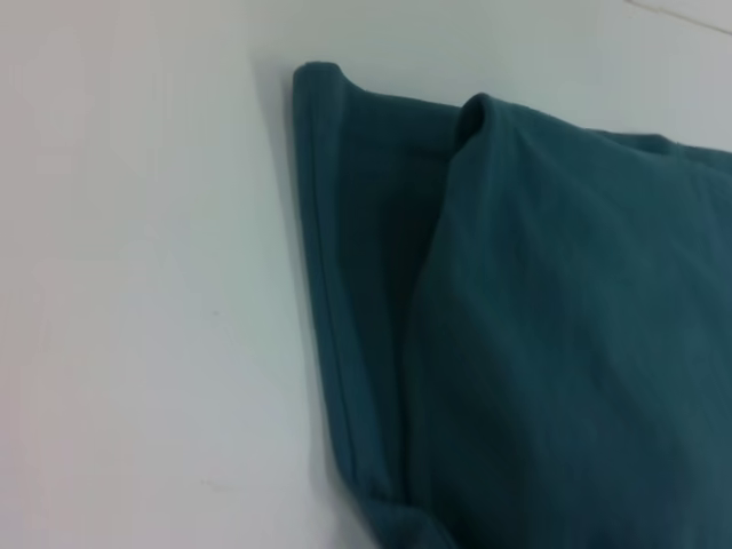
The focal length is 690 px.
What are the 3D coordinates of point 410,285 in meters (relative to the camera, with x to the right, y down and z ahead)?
(0.017, 0.002, 0.234)

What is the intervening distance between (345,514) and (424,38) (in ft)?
0.633

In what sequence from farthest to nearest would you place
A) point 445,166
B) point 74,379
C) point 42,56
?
point 445,166
point 42,56
point 74,379

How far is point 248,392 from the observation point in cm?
20.1

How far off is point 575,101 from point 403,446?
0.194 metres

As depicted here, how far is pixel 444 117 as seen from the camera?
0.271 meters

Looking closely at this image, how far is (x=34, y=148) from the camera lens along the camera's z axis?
0.199 m

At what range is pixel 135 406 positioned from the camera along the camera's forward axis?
18.6 cm

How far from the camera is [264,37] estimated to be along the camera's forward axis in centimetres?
25.3

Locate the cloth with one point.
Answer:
(549, 344)

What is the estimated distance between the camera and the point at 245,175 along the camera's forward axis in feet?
0.748

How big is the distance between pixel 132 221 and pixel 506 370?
0.118 m

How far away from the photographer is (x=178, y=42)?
23.5cm

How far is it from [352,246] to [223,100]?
66 mm

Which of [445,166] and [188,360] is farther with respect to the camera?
[445,166]

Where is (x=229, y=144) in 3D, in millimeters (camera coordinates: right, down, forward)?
(-42, -45, 229)

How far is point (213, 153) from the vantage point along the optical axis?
22.5 centimetres

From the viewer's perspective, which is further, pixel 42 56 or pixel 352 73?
pixel 352 73
